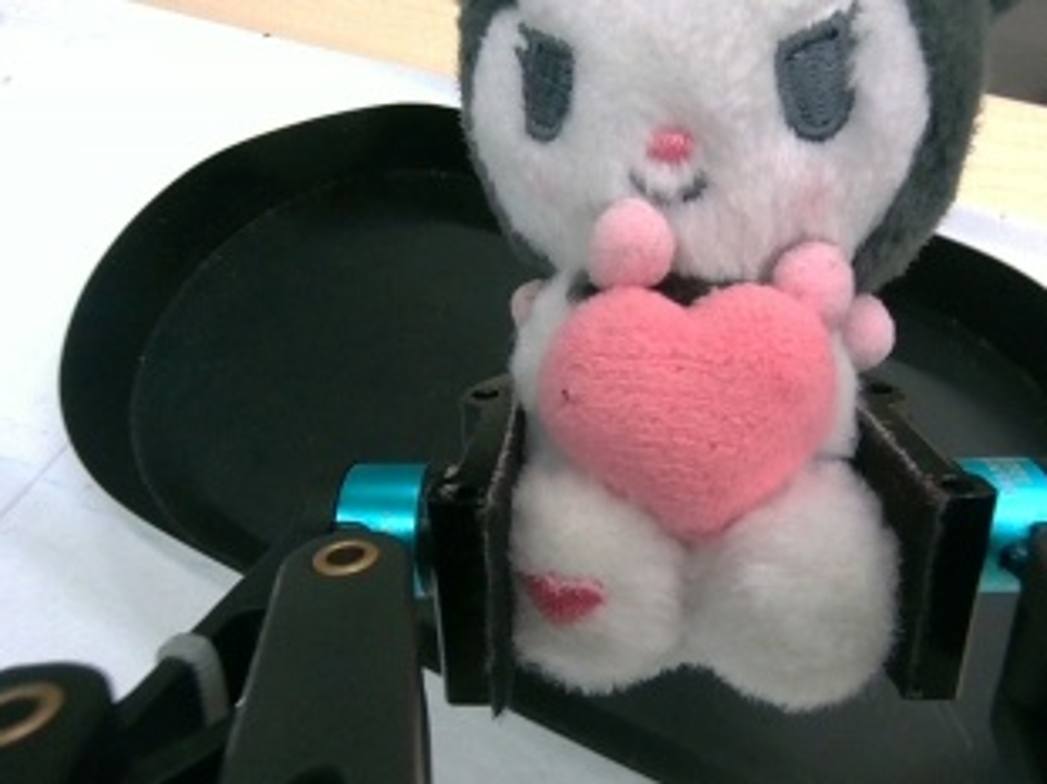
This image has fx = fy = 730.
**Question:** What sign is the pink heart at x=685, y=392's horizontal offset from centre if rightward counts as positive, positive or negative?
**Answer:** positive

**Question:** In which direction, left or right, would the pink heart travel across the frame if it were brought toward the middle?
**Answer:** left

